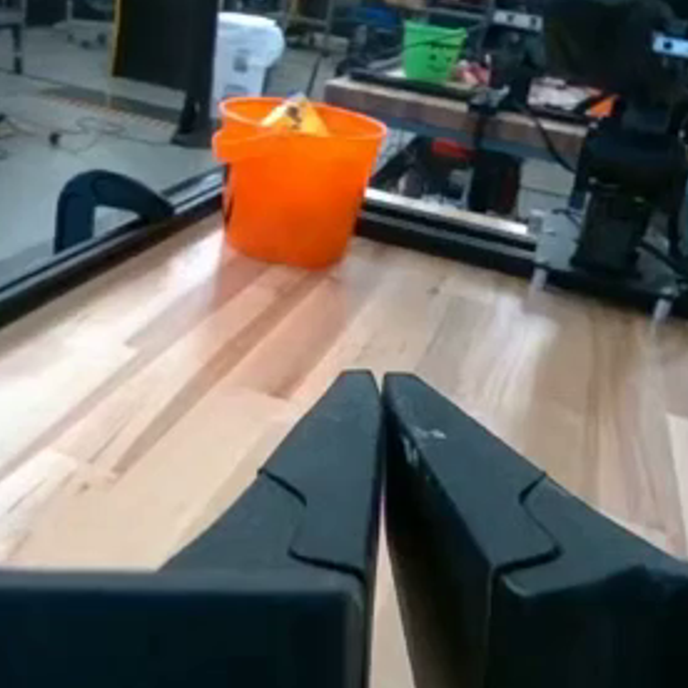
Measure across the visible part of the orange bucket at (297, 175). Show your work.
Actual span ≈ 11.2 cm
Opposite edges: (231, 168), (362, 198)
Apparent span = sqrt((362 - 231)^2 + (198 - 168)^2) = 134 px
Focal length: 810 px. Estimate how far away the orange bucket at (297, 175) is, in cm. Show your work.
Distance = focal length * actual span / apparent span = 810 * 11.2 / 134 = 67.7 cm
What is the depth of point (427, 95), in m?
1.869
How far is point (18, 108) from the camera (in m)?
4.818
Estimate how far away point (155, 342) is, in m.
0.518
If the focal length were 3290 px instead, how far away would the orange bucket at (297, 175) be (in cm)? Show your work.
Distance = focal length * actual span / apparent span = 3290 * 11.2 / 134 = 275.0 cm
